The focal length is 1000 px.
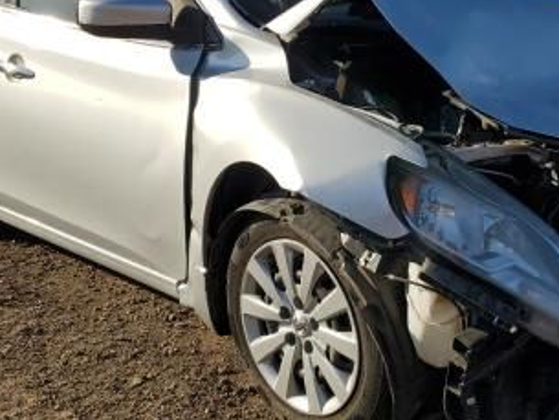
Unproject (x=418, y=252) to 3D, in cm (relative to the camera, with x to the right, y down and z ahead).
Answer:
(37, 11, 267)

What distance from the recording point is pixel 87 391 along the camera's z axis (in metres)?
3.45

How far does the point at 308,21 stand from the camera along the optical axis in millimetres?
3206

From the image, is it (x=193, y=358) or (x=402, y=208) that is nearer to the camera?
(x=402, y=208)

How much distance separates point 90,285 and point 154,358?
78 centimetres

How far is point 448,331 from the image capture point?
268cm

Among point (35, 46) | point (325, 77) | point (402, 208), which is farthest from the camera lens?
point (35, 46)

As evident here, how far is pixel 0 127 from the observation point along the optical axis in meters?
4.10

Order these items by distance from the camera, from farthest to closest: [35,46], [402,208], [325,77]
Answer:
1. [35,46]
2. [325,77]
3. [402,208]

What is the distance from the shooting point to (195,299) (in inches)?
135

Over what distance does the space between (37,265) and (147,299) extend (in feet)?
2.26

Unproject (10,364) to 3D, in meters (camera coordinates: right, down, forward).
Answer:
(-0.97, 0.55, 3.66)

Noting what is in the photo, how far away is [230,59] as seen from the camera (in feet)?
10.8

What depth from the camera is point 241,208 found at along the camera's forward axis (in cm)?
316

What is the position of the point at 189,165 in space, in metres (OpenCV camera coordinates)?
(-0.30, -0.15, 3.31)

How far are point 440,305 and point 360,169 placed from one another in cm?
44

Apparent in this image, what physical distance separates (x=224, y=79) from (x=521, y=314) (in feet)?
4.11

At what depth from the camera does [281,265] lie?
3060 millimetres

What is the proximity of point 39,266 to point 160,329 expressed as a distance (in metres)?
0.91

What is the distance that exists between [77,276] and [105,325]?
0.56 meters

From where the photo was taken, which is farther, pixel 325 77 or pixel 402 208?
pixel 325 77

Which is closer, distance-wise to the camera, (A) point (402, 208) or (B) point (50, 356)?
(A) point (402, 208)

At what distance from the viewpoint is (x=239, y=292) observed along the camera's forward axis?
3230 mm
